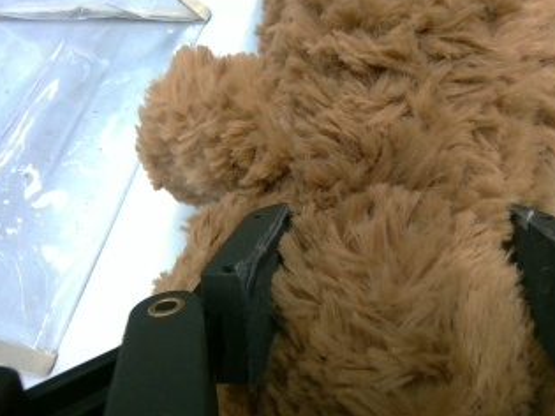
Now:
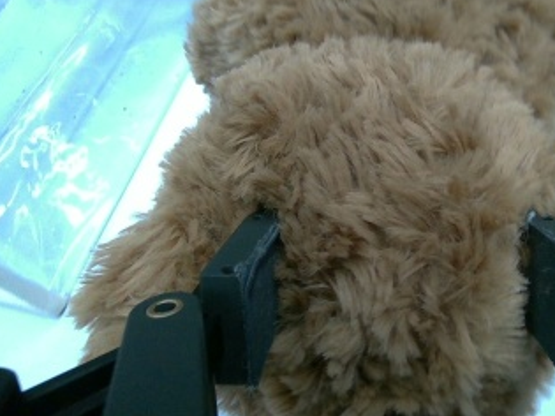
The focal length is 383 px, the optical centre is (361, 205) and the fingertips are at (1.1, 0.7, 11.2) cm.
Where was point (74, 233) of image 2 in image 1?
[59, 282]
